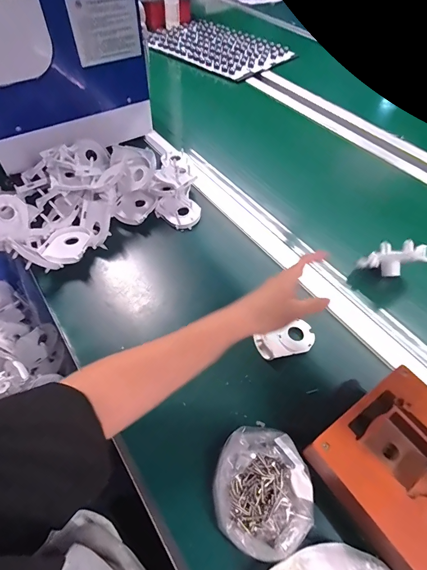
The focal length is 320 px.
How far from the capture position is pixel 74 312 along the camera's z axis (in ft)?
1.585

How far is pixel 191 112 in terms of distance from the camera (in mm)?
1332

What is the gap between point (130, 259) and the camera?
58.3cm

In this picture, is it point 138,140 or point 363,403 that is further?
point 138,140

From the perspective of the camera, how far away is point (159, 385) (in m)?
0.345

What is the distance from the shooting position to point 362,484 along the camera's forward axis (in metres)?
0.304

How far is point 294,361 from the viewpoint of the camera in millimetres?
441

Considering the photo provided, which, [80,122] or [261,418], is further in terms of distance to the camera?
[80,122]

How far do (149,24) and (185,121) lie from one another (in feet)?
1.142

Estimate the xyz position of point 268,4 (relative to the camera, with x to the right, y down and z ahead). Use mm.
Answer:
(246, -1263, 1456)

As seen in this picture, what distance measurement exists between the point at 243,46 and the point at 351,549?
4.299 feet

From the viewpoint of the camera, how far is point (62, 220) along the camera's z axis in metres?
0.559

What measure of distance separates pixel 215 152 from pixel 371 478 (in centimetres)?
145.6

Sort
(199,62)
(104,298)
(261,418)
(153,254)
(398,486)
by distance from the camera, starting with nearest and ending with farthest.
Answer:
1. (398,486)
2. (261,418)
3. (104,298)
4. (153,254)
5. (199,62)

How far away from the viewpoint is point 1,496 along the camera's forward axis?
0.594 feet

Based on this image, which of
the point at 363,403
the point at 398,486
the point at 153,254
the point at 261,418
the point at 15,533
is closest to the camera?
the point at 15,533

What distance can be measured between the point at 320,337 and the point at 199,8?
5.699 ft

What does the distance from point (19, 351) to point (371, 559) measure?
2.018ft

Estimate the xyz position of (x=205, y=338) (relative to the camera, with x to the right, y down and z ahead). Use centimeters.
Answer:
(-0.9, 5.9, 35.2)

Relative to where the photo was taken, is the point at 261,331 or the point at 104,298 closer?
the point at 261,331

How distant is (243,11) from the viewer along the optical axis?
1.522 m

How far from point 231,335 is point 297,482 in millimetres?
163

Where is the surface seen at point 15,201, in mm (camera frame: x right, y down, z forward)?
(-331, -139, 540)
